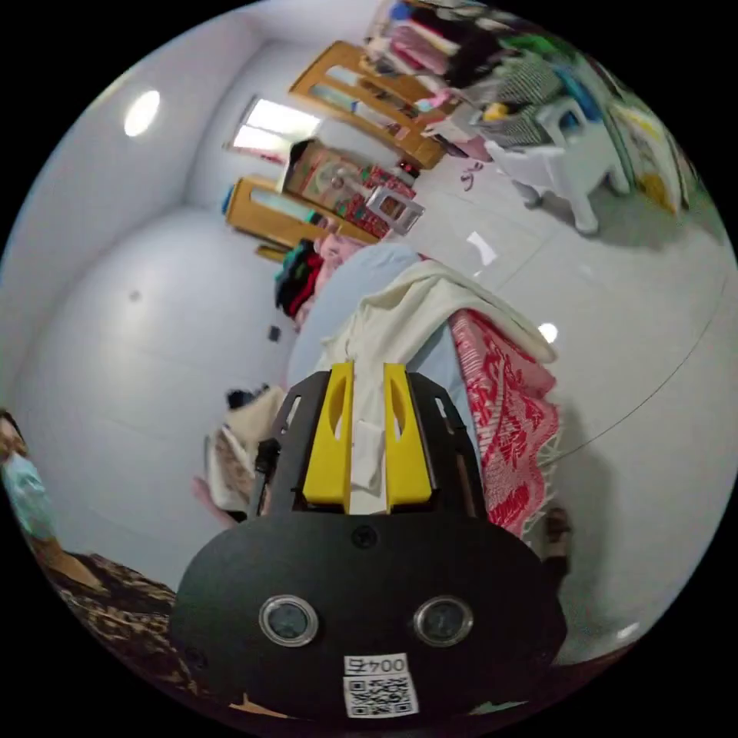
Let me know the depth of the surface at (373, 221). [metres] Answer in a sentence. The camera is separated from the surface at (373, 221) by 2.20 meters.
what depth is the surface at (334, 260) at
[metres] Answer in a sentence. From the viewpoint of this photo, the surface at (334, 260) is 1.85 meters away.
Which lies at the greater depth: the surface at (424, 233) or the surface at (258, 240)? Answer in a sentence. For the surface at (424, 233) versus the surface at (258, 240), the deeper object is the surface at (258, 240).
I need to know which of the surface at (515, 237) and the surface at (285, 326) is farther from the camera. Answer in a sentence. Out of the surface at (515, 237) and the surface at (285, 326), the one further from the camera is the surface at (285, 326).
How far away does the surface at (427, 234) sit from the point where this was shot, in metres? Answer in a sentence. From the viewpoint of this photo, the surface at (427, 234) is 1.65 meters away.
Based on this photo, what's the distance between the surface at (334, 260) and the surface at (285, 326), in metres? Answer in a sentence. A straight line from the surface at (334, 260) to the surface at (285, 326) would be 0.77 meters long.
